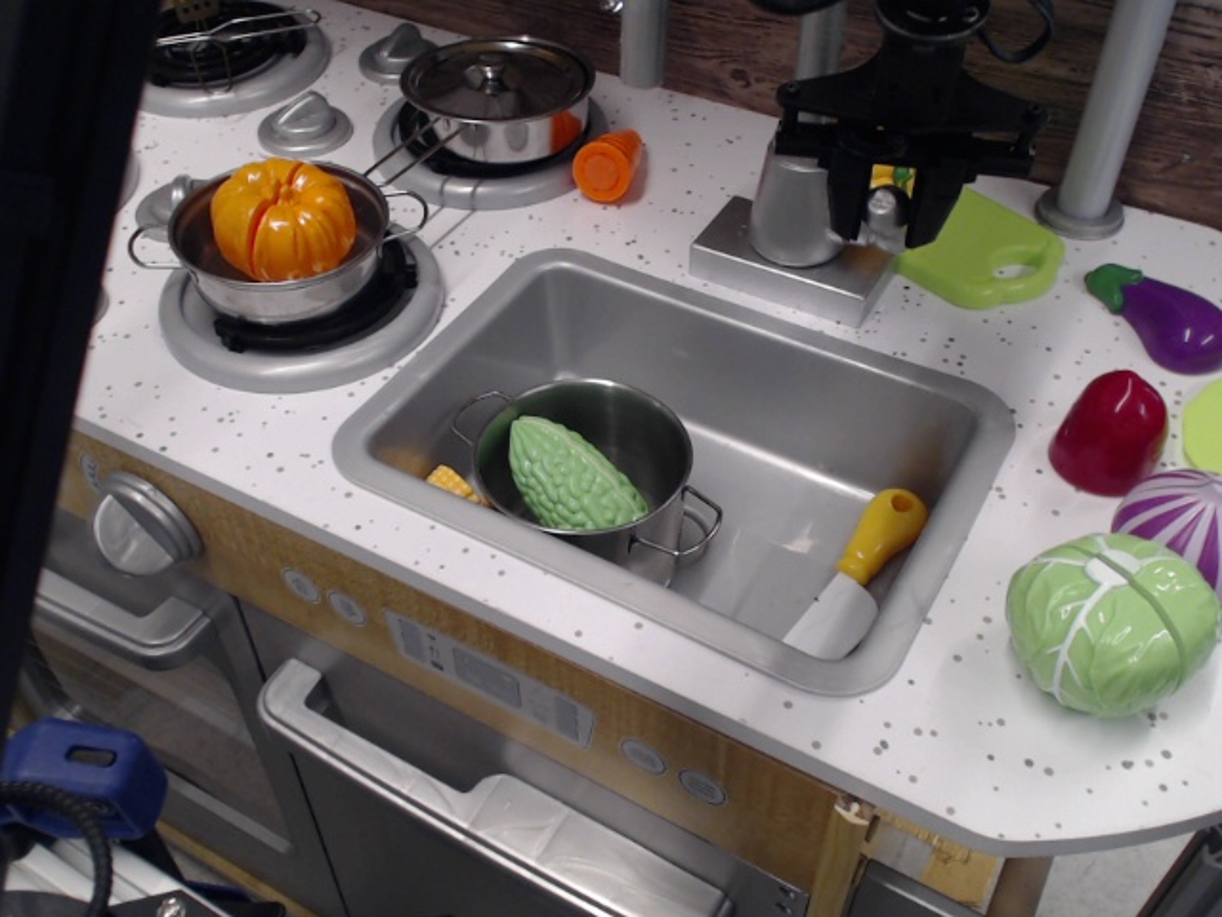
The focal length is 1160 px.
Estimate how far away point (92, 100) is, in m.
0.150
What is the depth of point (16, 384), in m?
0.160
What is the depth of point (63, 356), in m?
0.164
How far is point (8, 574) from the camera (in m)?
0.174
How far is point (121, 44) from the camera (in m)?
0.150
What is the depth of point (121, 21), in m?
0.148
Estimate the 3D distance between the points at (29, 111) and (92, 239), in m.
0.020
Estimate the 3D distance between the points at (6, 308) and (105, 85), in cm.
3.2
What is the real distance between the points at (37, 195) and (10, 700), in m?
0.083
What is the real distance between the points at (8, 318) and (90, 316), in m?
0.012
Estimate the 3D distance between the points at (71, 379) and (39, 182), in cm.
3.0
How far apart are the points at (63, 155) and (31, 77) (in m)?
0.011
